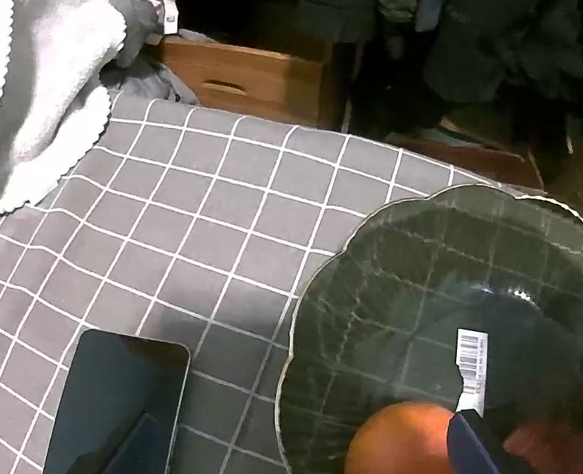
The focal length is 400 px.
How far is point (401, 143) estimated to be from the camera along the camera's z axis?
65.7cm

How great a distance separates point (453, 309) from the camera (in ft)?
0.761

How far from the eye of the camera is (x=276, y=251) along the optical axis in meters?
0.257

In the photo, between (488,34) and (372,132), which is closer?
(488,34)

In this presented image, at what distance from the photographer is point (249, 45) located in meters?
0.737

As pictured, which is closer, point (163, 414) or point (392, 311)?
point (163, 414)

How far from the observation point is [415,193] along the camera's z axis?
268 millimetres

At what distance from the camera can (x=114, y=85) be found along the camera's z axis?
0.605 meters

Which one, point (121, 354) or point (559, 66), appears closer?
point (121, 354)

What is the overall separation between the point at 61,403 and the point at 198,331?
98 mm

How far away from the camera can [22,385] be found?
19.8 centimetres

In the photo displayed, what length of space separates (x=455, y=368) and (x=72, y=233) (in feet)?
0.899

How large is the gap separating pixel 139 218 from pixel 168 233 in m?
0.027

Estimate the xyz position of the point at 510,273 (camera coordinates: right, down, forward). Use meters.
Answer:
(0.148, 0.020, 0.238)

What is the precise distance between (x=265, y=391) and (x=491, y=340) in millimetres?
143

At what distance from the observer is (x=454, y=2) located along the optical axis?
1.169 ft

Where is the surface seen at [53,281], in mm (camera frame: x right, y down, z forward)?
(-164, 25, 238)
